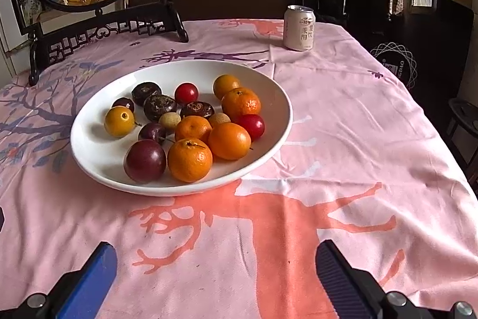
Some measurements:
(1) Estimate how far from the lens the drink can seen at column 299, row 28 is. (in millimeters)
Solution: 462 mm
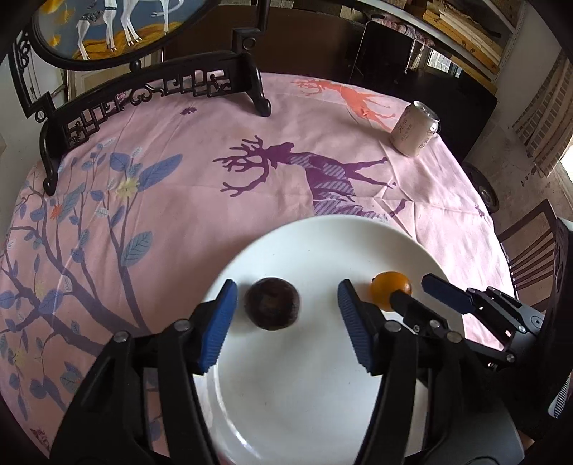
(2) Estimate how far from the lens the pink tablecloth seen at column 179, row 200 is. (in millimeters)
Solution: 205 mm
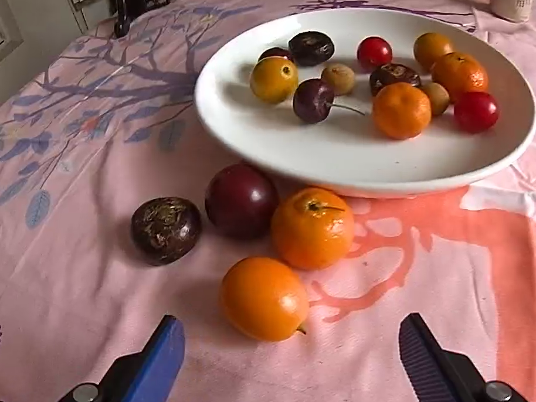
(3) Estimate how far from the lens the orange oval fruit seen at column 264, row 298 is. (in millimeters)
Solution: 148 mm
